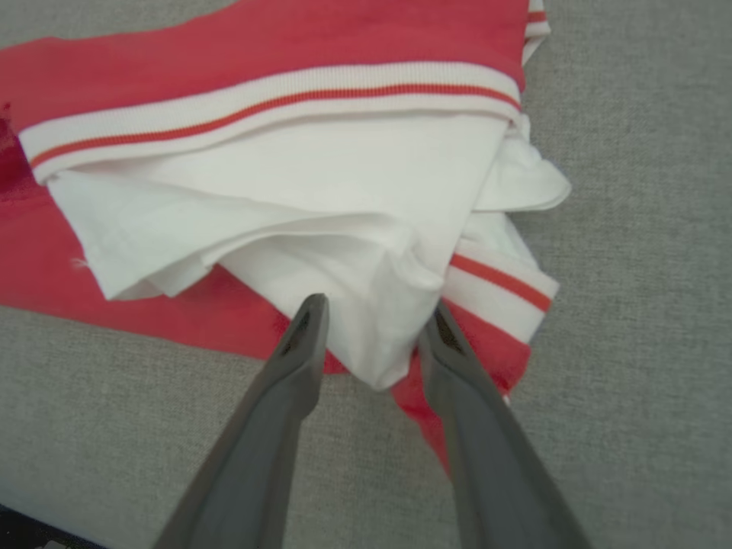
distance from camera to the point at (492, 85) (metres) ... 0.116
the point at (404, 447) distance from lens (metres) ... 0.125
nearer to lens (the point at (660, 43) / the point at (707, 333)) ... point at (707, 333)
